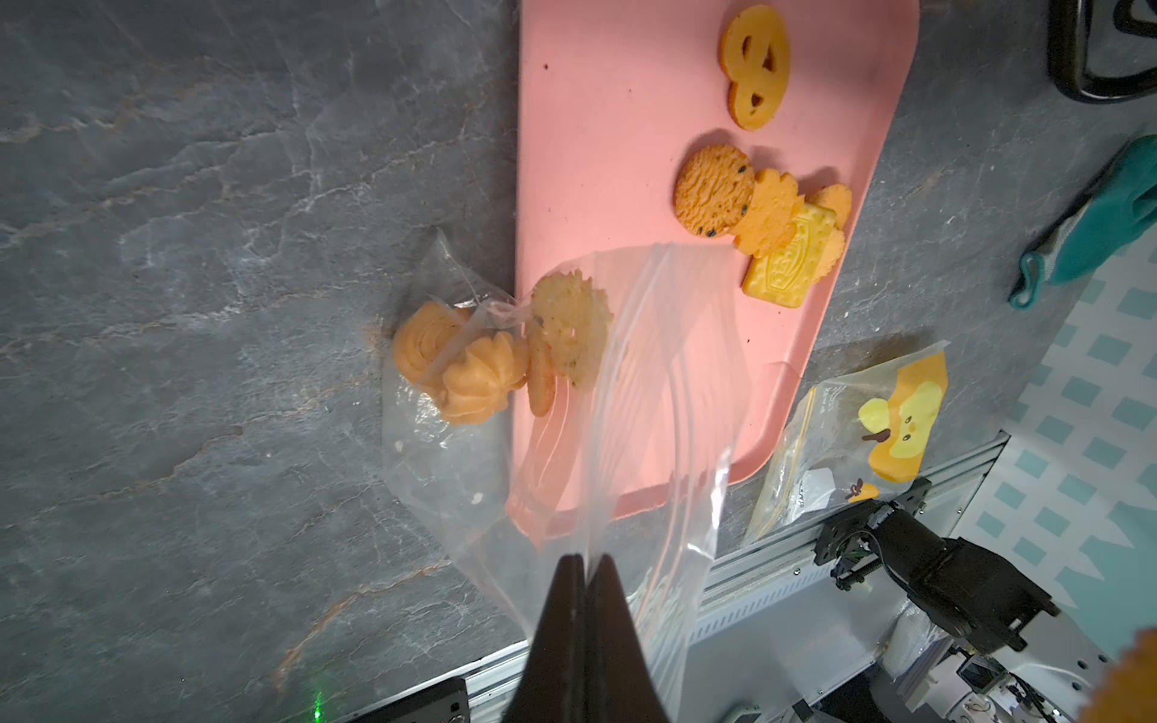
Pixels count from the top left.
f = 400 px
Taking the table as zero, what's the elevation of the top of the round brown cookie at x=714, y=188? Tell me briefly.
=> It reaches 0.019 m.
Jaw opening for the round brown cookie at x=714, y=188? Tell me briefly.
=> roughly 0.041 m
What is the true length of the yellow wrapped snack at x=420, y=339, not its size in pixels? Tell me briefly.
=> Probably 0.032 m.
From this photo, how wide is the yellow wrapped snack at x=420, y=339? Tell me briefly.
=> roughly 0.020 m
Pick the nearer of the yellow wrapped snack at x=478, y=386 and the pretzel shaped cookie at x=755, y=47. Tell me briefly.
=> It's the yellow wrapped snack.
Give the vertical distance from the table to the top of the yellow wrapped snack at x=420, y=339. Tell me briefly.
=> Its top is 0.024 m up.
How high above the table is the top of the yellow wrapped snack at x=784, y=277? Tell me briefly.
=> It reaches 0.025 m.
